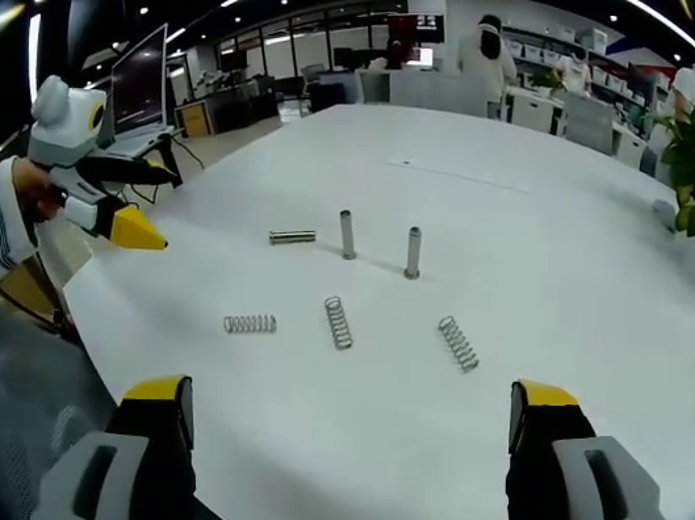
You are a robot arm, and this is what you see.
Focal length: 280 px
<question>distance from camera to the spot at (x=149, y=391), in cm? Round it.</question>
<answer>7 centimetres</answer>
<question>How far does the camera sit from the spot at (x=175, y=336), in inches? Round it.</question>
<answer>10 inches</answer>
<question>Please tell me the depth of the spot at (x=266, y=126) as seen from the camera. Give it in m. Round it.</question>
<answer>4.16 metres</answer>
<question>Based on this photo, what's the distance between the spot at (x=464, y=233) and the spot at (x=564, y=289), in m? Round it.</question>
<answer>0.15 metres</answer>
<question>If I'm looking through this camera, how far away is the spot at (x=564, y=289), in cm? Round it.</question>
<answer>25 centimetres</answer>
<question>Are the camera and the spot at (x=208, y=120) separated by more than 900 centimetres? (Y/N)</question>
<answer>N</answer>
